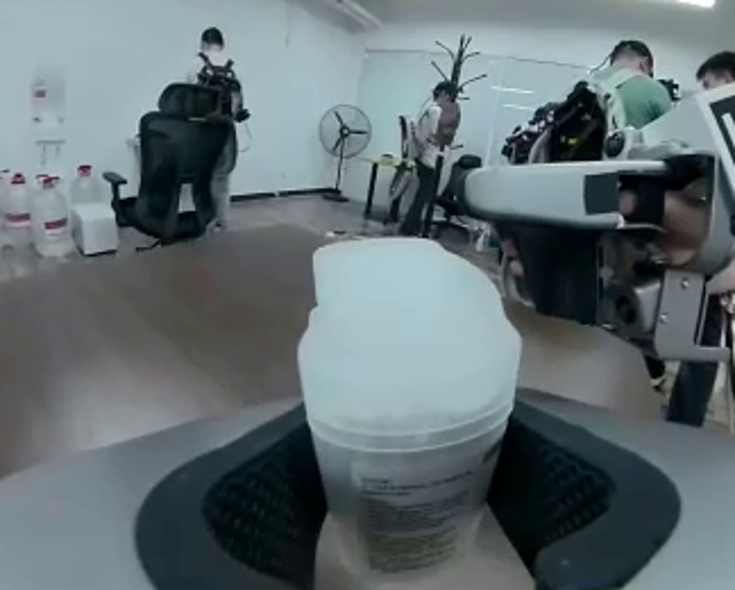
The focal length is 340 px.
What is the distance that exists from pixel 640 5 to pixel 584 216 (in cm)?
475.7

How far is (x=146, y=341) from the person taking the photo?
1.184 feet

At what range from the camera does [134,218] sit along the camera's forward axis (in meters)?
1.551

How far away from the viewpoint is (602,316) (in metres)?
0.180

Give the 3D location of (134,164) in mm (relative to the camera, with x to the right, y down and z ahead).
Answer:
(-2082, -1059, 2601)

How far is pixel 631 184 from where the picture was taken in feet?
0.420

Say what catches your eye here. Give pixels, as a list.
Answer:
- cotton swab container [402,366]

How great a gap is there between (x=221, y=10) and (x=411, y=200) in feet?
8.876

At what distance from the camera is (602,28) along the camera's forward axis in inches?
102.47

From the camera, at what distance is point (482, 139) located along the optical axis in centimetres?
376.3

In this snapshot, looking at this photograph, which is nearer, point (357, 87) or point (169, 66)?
point (169, 66)

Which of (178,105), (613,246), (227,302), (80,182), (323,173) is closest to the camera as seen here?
(613,246)

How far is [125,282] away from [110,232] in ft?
6.962

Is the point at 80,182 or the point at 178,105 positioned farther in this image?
the point at 80,182

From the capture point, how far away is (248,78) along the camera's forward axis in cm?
312.6

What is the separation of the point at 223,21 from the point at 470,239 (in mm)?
3487

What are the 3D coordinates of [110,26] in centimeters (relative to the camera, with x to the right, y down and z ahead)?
(-212.1, -198.1, 186.0)

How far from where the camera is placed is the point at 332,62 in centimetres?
393.6
